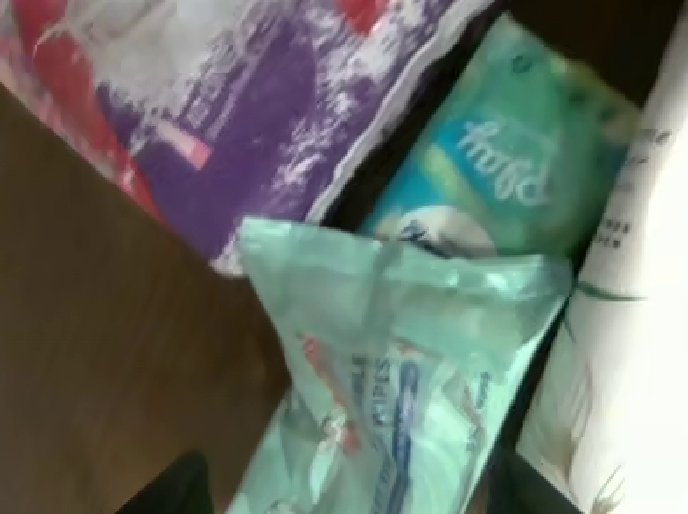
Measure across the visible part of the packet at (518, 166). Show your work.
True size ≈ 5.8 cm
Endpoints: (460, 255), (583, 67)
Size in the image = √((583 - 460)² + (255 - 67)²) = 225 px
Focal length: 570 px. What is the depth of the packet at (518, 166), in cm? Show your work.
Distance from the camera = focal length × true size / size in the image = 570 × 5.8 / 225 = 14.7 cm
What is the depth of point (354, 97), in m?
0.14
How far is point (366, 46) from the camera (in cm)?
13.5
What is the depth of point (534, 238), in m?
0.14
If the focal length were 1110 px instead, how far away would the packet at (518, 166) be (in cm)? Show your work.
Distance from the camera = focal length × true size / size in the image = 1110 × 5.8 / 225 = 28.6 cm
